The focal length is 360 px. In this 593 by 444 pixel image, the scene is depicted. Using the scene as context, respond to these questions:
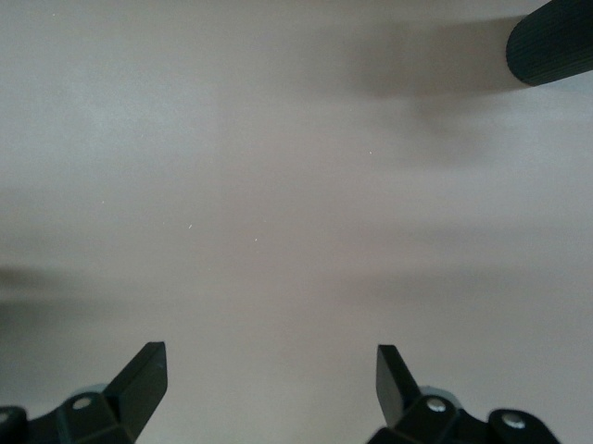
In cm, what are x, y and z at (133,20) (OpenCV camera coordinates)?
(-22.3, -27.5, 48.0)

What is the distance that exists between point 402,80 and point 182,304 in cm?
46.3

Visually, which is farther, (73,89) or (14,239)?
(14,239)

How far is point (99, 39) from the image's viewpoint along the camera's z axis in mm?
483

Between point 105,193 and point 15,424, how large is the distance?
1.577 ft

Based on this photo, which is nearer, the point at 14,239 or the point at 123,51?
the point at 123,51

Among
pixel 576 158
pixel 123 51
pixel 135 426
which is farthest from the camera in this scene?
pixel 576 158

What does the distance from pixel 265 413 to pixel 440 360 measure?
29.9 cm

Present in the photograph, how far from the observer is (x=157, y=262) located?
1.770 feet

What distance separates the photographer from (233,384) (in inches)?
22.74

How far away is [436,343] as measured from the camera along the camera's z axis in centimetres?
57.0

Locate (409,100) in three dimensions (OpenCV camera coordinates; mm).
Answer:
(156, -174, 505)

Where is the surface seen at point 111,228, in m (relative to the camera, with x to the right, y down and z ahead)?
(-0.278, 0.008, 0.529)

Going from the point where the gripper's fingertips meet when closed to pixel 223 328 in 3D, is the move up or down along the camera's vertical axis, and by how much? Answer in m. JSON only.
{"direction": "down", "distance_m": 0.106}

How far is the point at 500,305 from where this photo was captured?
1.841 ft

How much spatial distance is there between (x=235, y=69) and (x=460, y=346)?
544 millimetres

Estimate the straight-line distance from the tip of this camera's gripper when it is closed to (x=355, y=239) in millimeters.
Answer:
388

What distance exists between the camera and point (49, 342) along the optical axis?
55.9cm

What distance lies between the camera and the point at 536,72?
45.9cm

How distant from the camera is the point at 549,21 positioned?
39.3 centimetres

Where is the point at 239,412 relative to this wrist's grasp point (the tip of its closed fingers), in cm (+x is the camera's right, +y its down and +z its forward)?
(-8.7, 25.2, 42.3)

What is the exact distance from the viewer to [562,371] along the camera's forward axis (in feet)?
1.911

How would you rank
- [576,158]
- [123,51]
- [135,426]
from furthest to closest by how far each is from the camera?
[576,158]
[123,51]
[135,426]

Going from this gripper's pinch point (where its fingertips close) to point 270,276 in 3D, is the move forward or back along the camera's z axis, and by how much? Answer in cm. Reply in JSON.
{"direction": "forward", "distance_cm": 38.2}

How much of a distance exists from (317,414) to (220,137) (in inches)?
18.50

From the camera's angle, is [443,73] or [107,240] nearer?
[443,73]

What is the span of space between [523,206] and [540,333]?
8.34 inches
